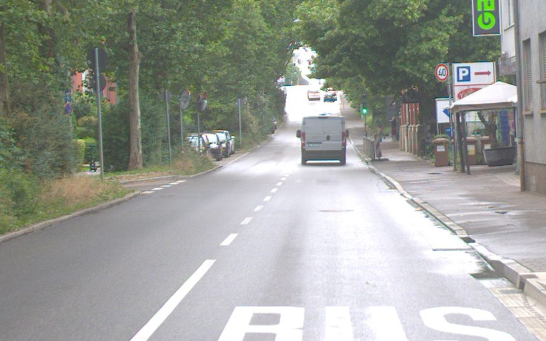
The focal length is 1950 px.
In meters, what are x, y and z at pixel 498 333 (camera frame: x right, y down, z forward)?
(1.70, 1.22, 14.69)

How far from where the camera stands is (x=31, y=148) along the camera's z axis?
122 ft

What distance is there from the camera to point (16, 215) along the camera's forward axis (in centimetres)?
2919

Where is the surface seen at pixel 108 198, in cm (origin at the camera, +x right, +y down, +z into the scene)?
(-337, 57, 4017)

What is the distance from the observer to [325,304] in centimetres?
1745

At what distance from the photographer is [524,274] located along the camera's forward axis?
20.0m

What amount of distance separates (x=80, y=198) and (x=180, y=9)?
109 feet

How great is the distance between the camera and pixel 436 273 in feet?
67.3

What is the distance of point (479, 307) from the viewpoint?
16810 mm

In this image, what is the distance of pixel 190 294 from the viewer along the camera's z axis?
18.0 meters

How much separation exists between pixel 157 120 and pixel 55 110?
3035 cm

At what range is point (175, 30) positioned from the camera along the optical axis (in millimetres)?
75366

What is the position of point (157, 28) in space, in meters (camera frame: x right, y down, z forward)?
(-4.43, -5.39, 74.72)

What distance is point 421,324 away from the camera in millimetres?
15148

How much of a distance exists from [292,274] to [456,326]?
5.27 meters
